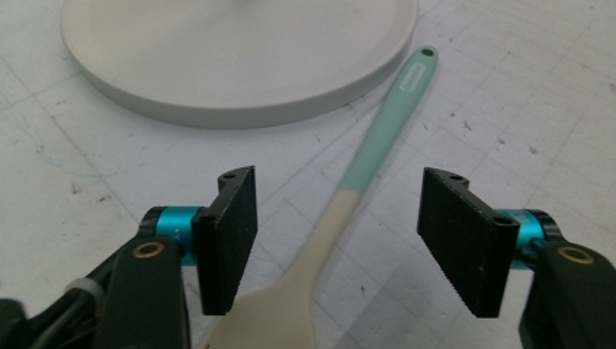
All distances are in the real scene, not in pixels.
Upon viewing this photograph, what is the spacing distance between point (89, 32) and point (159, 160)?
91mm

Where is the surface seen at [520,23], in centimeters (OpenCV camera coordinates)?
(13.5, -9.6, 19.9)

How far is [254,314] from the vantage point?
0.102 m

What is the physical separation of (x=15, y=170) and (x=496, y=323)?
0.634 feet

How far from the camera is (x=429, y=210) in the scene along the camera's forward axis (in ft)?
0.304

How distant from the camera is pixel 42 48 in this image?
6.83 inches

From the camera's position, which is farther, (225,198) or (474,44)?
(474,44)

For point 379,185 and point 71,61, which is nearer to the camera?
point 379,185

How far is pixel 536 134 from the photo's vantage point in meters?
0.148

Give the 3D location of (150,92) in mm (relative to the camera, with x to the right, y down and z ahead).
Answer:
(-71, -37, 141)

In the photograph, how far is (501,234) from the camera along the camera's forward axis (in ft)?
0.209

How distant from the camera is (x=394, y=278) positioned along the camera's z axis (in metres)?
0.110

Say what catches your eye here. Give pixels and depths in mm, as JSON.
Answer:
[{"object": "spatula", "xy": [371, 146], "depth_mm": 140}]

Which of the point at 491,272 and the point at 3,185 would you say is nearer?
the point at 491,272

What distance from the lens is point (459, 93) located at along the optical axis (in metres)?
0.162

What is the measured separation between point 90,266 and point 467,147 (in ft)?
0.521

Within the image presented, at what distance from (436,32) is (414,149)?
95 mm

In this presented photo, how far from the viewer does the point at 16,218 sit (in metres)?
0.119
